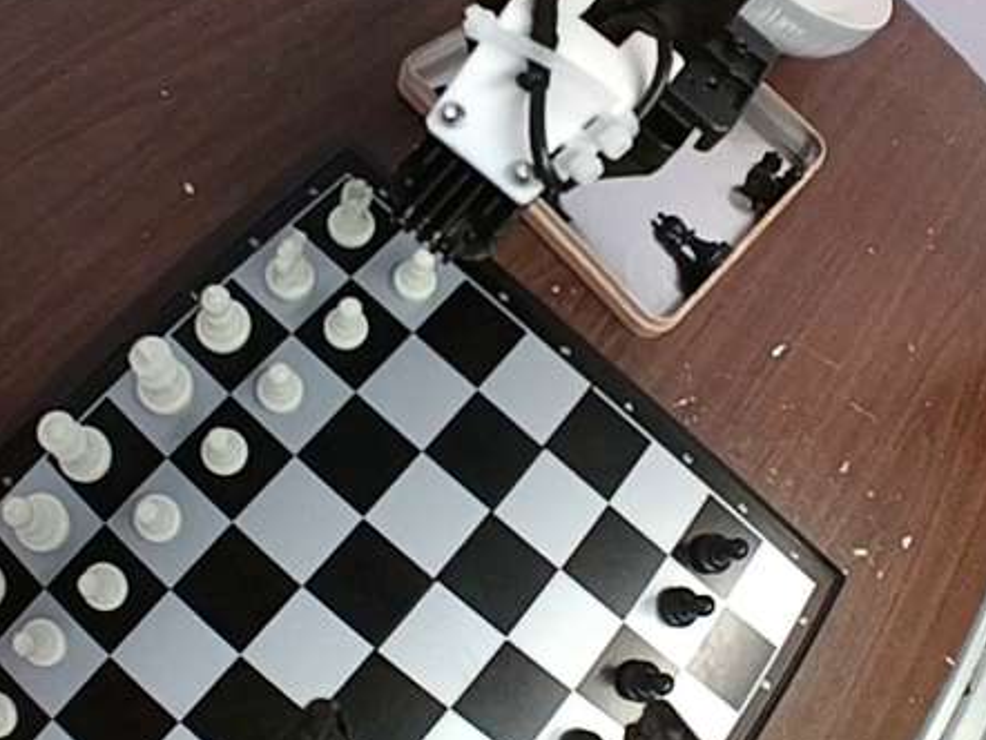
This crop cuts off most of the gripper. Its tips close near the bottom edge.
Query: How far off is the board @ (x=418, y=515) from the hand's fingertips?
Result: I estimate 16.3cm.
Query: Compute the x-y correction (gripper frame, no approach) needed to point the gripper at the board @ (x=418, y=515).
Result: Shift 2.4cm left and 7.1cm down.
